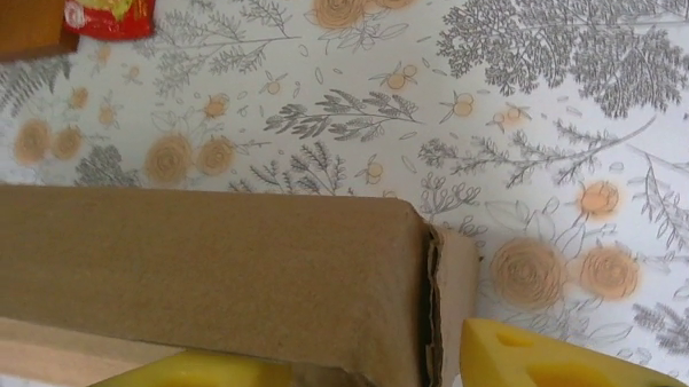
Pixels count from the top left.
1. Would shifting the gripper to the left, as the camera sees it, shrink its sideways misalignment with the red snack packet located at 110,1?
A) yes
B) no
A
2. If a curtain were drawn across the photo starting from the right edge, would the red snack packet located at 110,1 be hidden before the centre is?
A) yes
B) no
B
